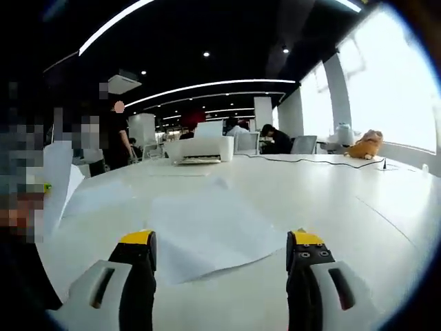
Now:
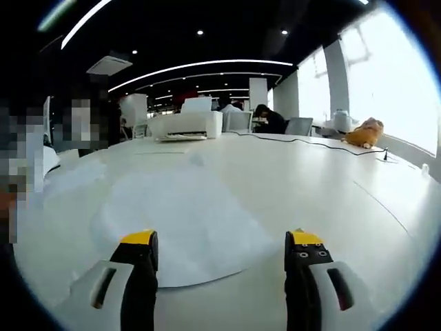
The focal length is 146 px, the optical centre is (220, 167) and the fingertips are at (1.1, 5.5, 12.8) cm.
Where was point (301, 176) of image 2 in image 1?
[307, 195]
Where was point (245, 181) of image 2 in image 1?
[258, 200]
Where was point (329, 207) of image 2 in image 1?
[335, 222]
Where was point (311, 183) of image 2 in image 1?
[317, 200]
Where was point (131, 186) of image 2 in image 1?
[162, 206]
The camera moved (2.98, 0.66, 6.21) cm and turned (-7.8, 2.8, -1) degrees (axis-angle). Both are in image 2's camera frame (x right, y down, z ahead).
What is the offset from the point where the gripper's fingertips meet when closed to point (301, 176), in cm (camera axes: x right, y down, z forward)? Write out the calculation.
Same point in image 1: (307, 195)
Lens distortion: too large to triangulate
Depth by eye: about 25.7 cm
Right of the camera: about 16.0 cm
Down from the camera: about 1.8 cm
Offset = (right, down, depth) - fingertips = (16.0, 1.8, 25.7) - (1.1, 5.5, 12.8) = (14.9, -3.7, 12.9) cm
Between the fingers? no
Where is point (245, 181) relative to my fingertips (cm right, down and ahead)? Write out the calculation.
Same point in image 1: (258, 200)
Lens distortion: small
Corrected for the turn = (258, 200) rotated by (7.8, -2.8, 1) degrees = (249, 180)
Shift in x = 249 - 245 = 4 px, too small to triangulate
Depth by eye: about 25.2 cm
Right of the camera = (x - centre x) * depth / focal length = (245 - 220) * 25.2 / 146 = 4.3 cm
Down from the camera = (y - centre y) * depth / focal length = (181 - 167) * 25.2 / 146 = 2.4 cm
Offset = (right, down, depth) - fingertips = (4.3, 2.4, 25.2) - (1.1, 5.5, 12.8) = (3.2, -3.1, 12.4) cm
Between the fingers? no
